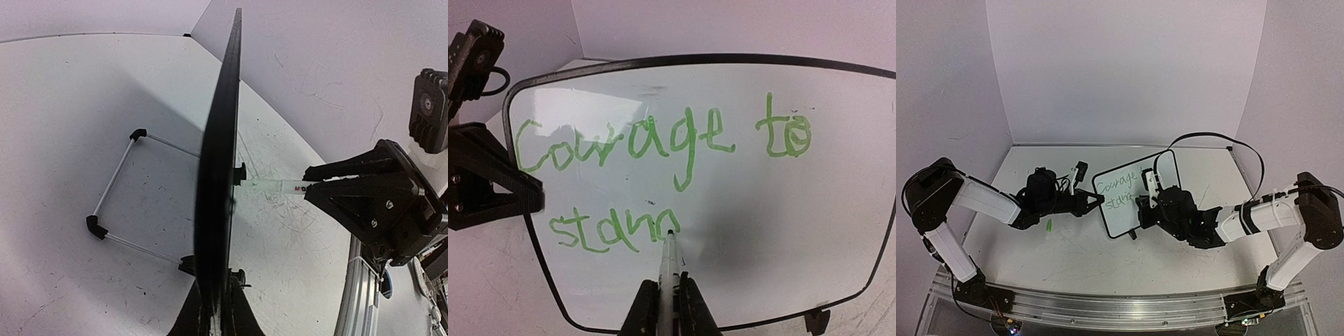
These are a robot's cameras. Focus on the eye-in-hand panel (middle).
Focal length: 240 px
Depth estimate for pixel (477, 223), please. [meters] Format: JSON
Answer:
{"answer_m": 0.127}
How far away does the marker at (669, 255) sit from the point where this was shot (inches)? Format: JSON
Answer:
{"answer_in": 4.5}
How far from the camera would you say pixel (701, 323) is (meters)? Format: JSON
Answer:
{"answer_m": 0.062}
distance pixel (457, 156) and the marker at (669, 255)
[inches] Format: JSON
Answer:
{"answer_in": 5.5}
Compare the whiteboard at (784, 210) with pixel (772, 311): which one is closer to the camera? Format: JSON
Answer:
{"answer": "whiteboard at (784, 210)"}
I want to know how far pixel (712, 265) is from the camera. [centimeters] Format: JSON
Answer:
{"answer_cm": 15.0}
